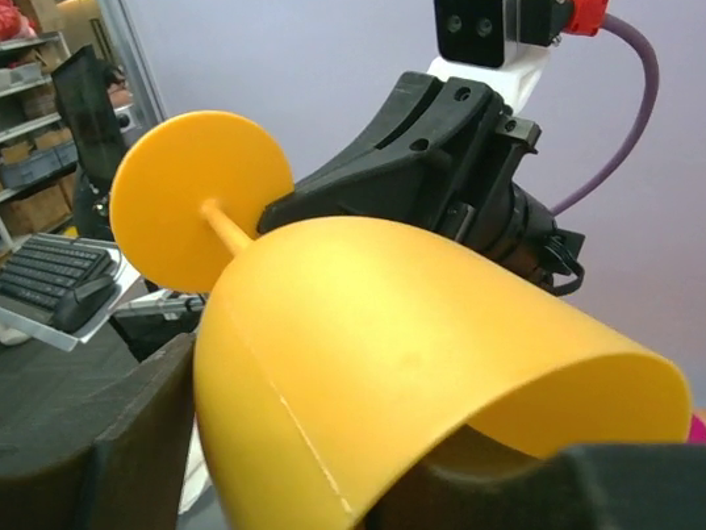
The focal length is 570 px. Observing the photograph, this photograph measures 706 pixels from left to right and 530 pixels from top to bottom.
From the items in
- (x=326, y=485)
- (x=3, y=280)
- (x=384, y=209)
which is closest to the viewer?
(x=326, y=485)

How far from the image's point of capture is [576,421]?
0.377ft

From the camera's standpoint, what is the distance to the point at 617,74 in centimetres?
72.2

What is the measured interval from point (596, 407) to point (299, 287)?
6.0 centimetres

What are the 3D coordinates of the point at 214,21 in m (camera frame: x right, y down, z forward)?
(-0.196, -0.344, 0.782)

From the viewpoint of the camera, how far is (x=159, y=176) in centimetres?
19.7

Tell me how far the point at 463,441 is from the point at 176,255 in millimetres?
158

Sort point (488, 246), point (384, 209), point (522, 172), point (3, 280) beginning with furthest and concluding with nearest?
1. point (3, 280)
2. point (522, 172)
3. point (488, 246)
4. point (384, 209)

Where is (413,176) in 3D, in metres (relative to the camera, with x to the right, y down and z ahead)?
(0.026, -0.039, 0.256)

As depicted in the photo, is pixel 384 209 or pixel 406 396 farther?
pixel 384 209

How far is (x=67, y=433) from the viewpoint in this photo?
0.253ft

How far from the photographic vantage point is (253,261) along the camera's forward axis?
127 mm

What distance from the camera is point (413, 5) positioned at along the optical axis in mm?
728

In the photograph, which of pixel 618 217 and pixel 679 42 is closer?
pixel 679 42

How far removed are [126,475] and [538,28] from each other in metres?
0.265

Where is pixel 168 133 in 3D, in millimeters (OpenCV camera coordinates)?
(-65, -46, 194)

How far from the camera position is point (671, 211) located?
0.784 m

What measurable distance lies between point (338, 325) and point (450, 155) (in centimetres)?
18.1

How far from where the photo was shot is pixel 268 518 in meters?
0.086

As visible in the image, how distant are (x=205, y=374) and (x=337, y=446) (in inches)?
1.77

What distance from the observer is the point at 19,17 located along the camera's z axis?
3.939m

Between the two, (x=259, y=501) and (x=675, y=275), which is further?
(x=675, y=275)

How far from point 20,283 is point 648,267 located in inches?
37.70
